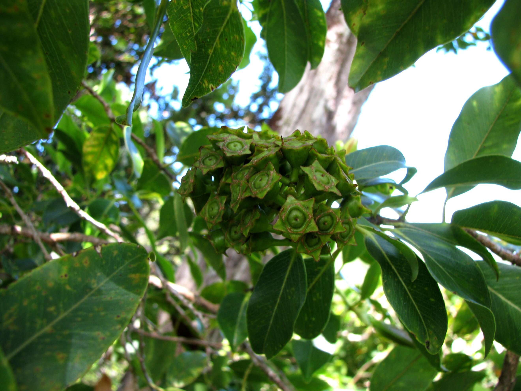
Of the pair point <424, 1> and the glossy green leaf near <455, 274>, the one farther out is the glossy green leaf near <455, 274>.
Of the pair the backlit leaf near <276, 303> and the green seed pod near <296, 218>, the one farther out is the backlit leaf.
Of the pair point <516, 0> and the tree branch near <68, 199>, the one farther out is the tree branch near <68, 199>.
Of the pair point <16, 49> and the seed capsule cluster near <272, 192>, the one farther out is the seed capsule cluster near <272, 192>.
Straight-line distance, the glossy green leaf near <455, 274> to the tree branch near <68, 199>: 17.1 cm.
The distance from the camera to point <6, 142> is 14.4 cm.
